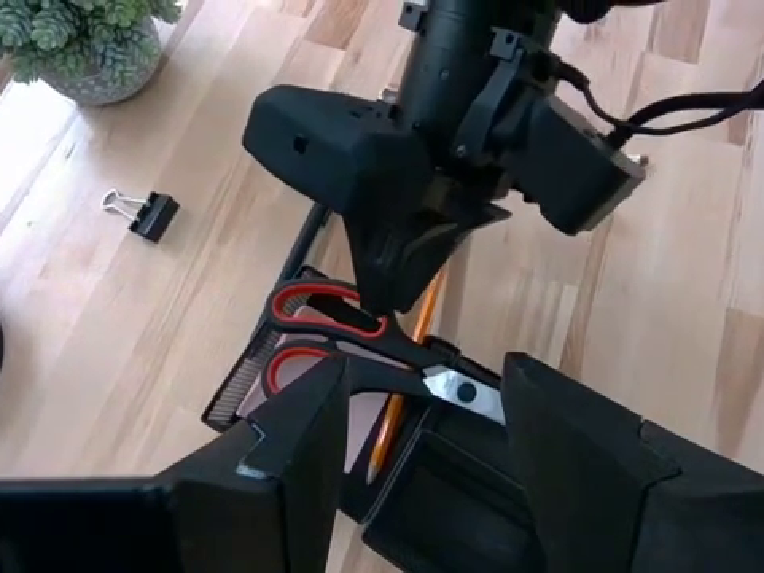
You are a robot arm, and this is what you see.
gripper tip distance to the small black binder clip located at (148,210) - 315 mm.
